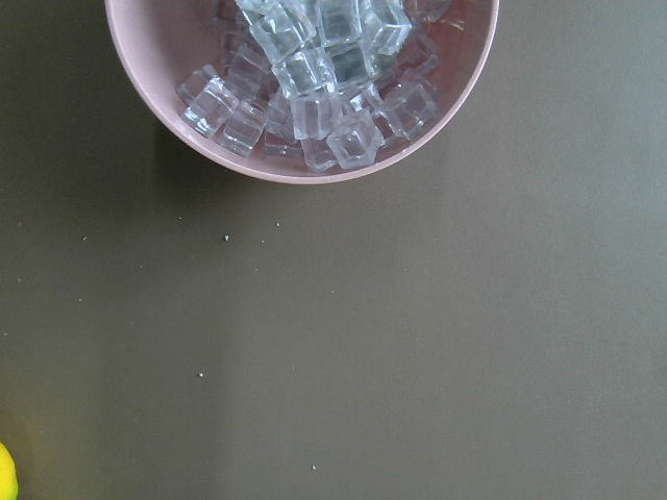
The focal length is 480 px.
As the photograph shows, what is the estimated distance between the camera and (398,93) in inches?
10.60

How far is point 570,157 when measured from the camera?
34.9 cm

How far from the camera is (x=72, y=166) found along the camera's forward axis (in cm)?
33.7

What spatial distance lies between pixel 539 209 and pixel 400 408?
176 millimetres

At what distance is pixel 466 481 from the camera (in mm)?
355

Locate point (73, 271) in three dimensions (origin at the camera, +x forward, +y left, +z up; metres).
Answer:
(0.339, 0.184, -0.016)

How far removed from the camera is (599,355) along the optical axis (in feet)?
1.165

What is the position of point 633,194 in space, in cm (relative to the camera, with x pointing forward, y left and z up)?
(35.2, -21.8, 4.0)

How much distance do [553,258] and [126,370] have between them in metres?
0.318

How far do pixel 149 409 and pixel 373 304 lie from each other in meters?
0.177

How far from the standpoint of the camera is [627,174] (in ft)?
1.153

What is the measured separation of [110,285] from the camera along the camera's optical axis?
1.118 ft

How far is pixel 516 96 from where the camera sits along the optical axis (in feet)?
1.136

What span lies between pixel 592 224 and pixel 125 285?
339 mm

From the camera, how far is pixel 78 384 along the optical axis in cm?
34.2

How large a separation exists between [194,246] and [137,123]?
9.5 cm

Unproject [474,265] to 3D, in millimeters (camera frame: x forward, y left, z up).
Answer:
(350, -101, -12)

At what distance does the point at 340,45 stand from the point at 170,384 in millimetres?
254
